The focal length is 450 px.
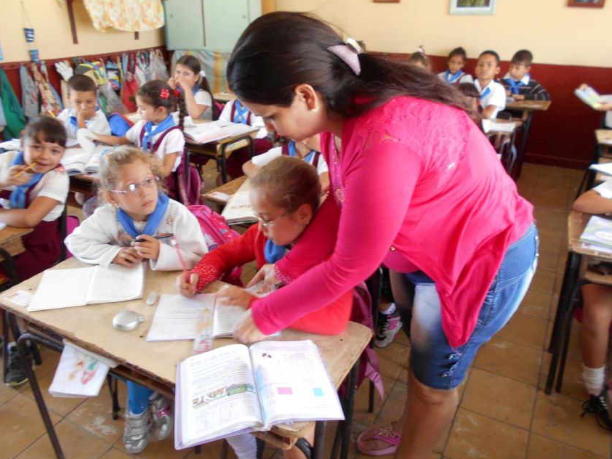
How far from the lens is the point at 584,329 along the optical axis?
5.97 feet

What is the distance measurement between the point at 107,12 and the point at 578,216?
5.19 meters

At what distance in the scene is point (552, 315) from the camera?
2.48 m

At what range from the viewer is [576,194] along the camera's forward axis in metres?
4.14

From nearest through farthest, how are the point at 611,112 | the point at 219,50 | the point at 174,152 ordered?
the point at 174,152 < the point at 611,112 < the point at 219,50

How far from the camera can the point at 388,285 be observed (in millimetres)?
2204

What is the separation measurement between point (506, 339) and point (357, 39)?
14.3 feet

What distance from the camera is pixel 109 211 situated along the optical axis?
1.60 meters

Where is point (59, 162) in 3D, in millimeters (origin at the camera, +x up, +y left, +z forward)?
(306, 1120, 2045)

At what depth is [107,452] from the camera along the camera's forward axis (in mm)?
1676

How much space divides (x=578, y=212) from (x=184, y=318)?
1.64 meters

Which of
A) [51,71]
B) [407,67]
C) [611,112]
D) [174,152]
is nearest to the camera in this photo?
[407,67]

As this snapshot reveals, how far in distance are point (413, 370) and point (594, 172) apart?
2.93 m

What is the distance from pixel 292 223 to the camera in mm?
1256

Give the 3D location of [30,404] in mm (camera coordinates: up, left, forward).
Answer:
(-732, 1155, 1893)

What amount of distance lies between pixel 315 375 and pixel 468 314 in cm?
39

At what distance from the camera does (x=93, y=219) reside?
1.58 m

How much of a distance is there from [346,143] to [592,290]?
1.48 m

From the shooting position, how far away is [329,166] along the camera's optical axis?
1.14m

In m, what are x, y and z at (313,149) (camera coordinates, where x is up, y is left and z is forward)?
(0.41, -0.04, 2.26)

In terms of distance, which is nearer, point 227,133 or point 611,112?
point 227,133

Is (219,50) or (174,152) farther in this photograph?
(219,50)

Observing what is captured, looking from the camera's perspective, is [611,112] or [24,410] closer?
[24,410]
